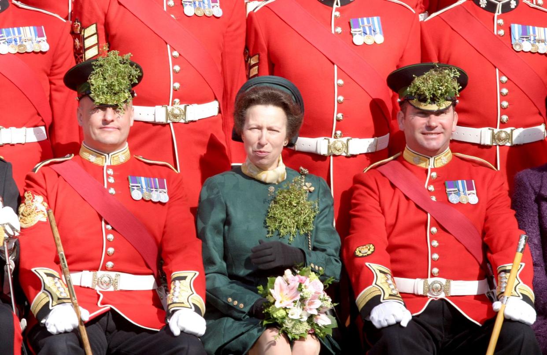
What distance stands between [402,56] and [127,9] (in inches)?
67.0

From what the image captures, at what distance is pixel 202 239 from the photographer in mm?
11250

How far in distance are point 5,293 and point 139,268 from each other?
799mm

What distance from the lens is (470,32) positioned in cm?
1289

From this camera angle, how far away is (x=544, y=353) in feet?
37.1

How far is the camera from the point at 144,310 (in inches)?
424

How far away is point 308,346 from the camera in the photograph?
10.5 m

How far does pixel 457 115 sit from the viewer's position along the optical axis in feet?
40.8

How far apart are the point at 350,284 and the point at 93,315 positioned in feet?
5.98

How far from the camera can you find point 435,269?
1148cm

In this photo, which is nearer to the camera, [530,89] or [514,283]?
[514,283]

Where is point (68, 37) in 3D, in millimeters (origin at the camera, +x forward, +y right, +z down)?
(12695, -1199, -822)

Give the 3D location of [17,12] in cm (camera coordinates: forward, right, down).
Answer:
(1257, -148, -96)

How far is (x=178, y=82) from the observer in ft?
40.9

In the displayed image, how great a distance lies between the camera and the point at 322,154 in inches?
497

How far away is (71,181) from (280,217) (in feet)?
3.64

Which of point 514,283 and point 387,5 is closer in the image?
point 514,283

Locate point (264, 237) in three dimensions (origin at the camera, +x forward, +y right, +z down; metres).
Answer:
(11.30, -0.05, 0.31)

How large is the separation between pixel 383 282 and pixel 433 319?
419 millimetres

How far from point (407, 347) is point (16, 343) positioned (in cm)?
192
